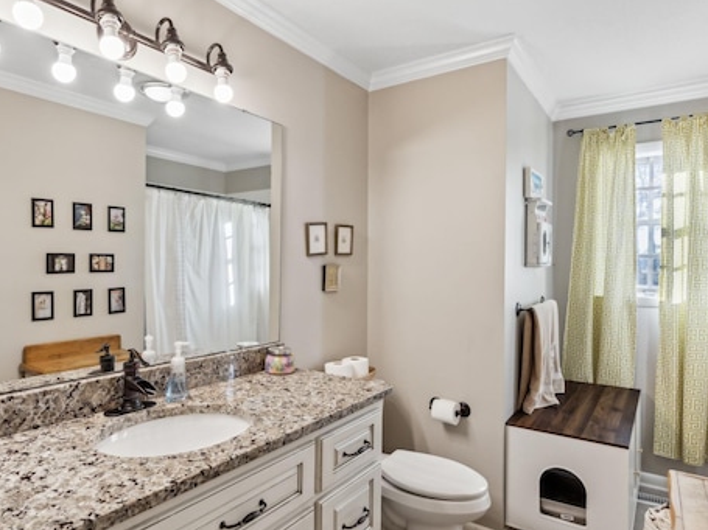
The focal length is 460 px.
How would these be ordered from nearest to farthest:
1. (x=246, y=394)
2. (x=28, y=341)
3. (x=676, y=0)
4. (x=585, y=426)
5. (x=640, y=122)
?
(x=28, y=341), (x=246, y=394), (x=676, y=0), (x=585, y=426), (x=640, y=122)

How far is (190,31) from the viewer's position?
5.55 ft

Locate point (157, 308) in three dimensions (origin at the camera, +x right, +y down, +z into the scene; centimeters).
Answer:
(-70, 15, 161)

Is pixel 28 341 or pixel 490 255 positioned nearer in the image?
pixel 28 341

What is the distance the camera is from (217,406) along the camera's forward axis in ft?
4.83

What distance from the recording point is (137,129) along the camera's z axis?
156 cm

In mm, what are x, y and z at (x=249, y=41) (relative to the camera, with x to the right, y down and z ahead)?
(-445, -949, 1936)

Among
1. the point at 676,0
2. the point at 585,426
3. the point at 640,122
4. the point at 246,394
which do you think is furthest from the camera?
the point at 640,122

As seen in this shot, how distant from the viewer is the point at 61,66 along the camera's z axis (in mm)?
1322

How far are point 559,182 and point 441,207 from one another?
1302mm

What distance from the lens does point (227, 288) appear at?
1.89 meters

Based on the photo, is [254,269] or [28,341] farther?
[254,269]

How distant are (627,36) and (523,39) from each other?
48 centimetres

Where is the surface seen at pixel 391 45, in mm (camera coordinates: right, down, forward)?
(183, -1102, 2325)

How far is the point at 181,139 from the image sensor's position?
1697 mm

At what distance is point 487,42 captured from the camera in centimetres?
228

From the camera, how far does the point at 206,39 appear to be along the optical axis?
1.75 m

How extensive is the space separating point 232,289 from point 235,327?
0.16 m

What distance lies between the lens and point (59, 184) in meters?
1.32

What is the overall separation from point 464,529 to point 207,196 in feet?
6.77

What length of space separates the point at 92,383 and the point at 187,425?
0.31 meters

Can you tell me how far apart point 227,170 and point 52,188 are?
71 cm

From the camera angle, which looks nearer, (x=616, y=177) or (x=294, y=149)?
(x=294, y=149)
